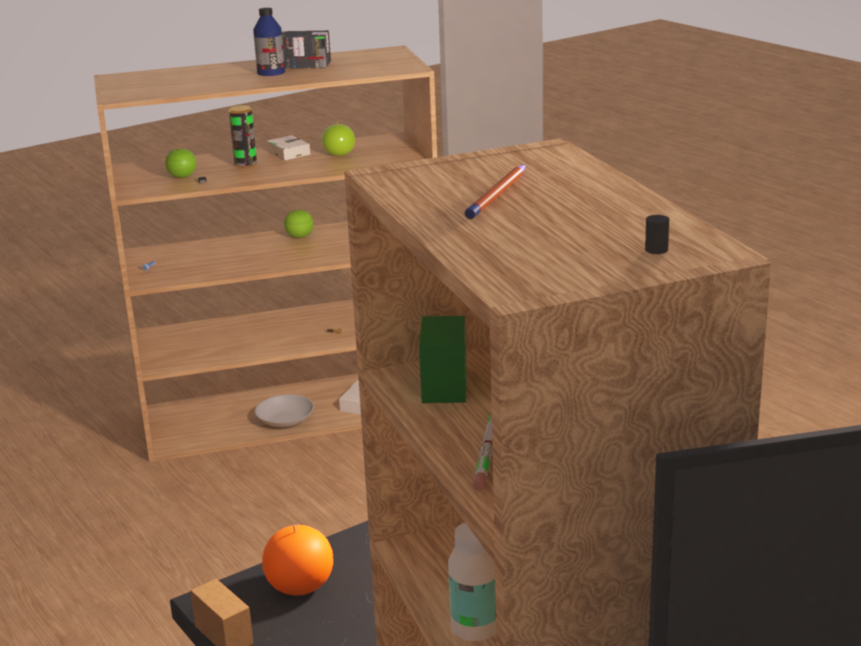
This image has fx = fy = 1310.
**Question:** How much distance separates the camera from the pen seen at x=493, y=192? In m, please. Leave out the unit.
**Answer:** 1.03

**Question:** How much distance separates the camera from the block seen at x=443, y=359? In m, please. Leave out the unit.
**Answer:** 1.10

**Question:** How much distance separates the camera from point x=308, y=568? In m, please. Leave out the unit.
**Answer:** 1.48

